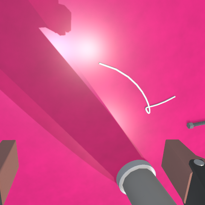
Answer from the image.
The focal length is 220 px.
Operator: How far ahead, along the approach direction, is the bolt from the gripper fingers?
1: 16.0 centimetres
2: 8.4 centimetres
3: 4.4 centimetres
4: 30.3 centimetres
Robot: 4
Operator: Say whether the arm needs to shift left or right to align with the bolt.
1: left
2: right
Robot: 2
